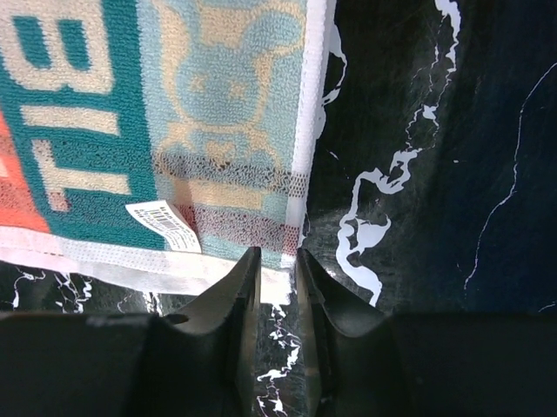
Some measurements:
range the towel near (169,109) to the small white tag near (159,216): 5 cm
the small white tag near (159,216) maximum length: 4 cm
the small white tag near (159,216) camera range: 16 cm
